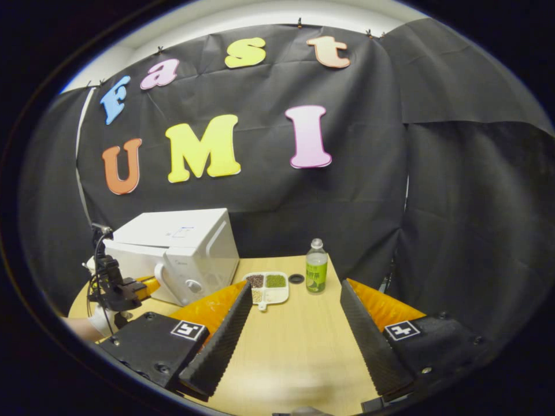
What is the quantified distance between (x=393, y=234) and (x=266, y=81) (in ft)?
3.308

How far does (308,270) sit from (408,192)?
0.599 meters

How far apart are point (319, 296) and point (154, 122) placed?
3.587 ft

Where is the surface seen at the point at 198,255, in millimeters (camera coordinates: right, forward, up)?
(-194, 409, -127)

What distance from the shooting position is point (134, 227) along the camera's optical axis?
0.547m

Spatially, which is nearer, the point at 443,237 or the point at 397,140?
the point at 443,237

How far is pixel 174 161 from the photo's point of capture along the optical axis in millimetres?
739

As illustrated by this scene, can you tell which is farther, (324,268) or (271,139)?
(271,139)

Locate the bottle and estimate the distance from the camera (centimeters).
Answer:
(316,266), 47.2 centimeters

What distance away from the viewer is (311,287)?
51.2 centimetres

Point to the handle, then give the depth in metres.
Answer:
[159, 270], 0.381 metres

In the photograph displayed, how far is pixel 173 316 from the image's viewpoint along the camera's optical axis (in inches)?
3.20

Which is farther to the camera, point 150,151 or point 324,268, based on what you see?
point 150,151

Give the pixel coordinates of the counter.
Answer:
(289, 357)

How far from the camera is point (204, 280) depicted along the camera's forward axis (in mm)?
419

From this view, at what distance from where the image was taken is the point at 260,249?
2.858 feet

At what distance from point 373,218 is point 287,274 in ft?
1.544

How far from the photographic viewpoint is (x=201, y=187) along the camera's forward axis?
0.786 metres

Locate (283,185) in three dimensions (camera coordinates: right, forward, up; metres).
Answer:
(0.025, 0.767, 0.105)

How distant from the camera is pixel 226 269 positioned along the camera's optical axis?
1.965 ft

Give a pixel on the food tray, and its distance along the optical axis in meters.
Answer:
(267, 287), 0.577 meters

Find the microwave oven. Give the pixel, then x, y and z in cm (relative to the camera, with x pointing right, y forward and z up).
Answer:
(178,253), at (-23.5, 38.4, -12.0)
